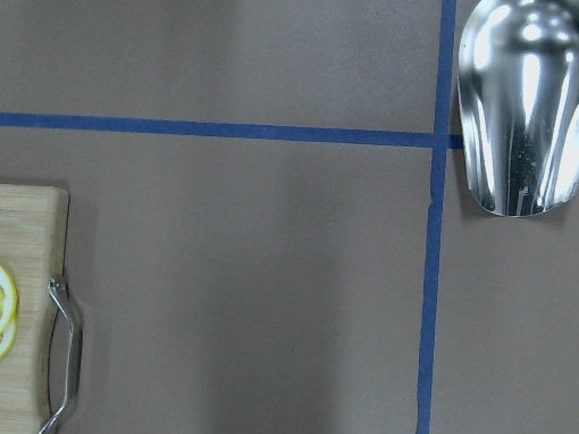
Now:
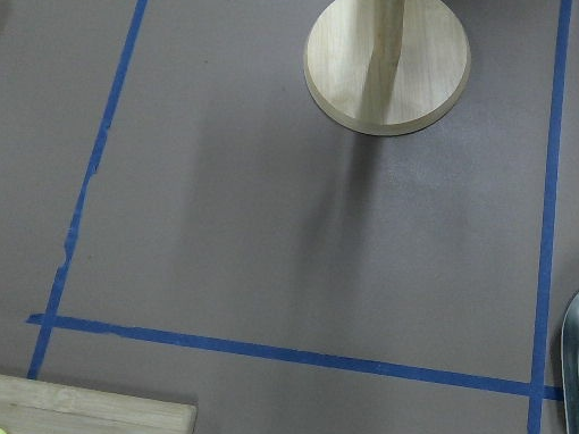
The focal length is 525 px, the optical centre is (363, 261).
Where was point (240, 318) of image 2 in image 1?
[103, 91]
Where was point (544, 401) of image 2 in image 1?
[449, 151]
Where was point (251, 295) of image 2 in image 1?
[113, 64]
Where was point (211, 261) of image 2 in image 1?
[64, 30]
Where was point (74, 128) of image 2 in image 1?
out of view
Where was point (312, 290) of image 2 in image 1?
[182, 51]
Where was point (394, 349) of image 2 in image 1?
[279, 109]
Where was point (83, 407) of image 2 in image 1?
out of view
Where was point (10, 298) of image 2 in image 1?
out of view
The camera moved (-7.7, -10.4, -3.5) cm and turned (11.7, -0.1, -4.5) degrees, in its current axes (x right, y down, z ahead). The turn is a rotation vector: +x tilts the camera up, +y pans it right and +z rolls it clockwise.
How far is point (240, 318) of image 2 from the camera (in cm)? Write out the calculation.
Same point in image 1: (103, 91)
Lens distortion: small
With the camera's turn undone = (103, 91) rotated by (-11.7, 0.1, 4.5) degrees = (126, 185)
Disparity in y = 185 - 318 = -133 px
Pixels from centre = 185 - 261 = -76 px
Depth = (focal length * move down - pixels from centre * move ahead) / disparity = (525 * (-10.4) - (-76) * (-3.5)) / (-133) = (-5460 - 266) / (-133) = -5726 / (-133) = 43.1 cm
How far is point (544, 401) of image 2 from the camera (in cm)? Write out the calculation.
Same point in image 1: (449, 151)
Lens distortion: small
With the camera's turn undone = (449, 151) rotated by (-11.7, 0.1, 4.5) degrees = (452, 267)
Disparity in y = 267 - 401 = -134 px
Pixels from centre = 267 - 261 = 6 px
Depth = (focal length * move down - pixels from centre * move ahead) / disparity = (525 * (-10.4) - 6 * (-3.5)) / (-134) = (-5460 - (-21)) / (-134) = -5439 / (-134) = 40.6 cm
